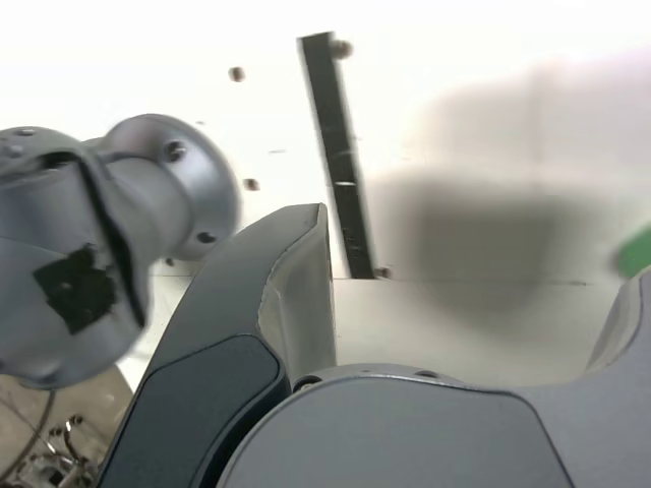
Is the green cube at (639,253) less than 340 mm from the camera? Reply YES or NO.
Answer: YES
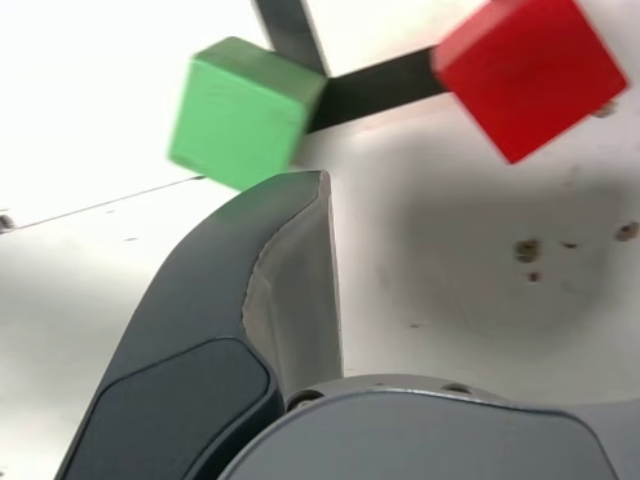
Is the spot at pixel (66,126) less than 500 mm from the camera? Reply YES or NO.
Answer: YES
